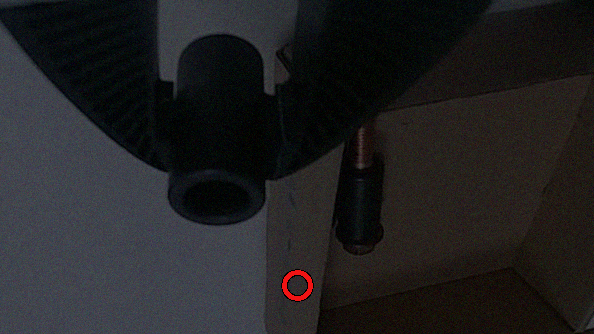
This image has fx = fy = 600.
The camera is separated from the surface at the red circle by twenty-three centimetres.
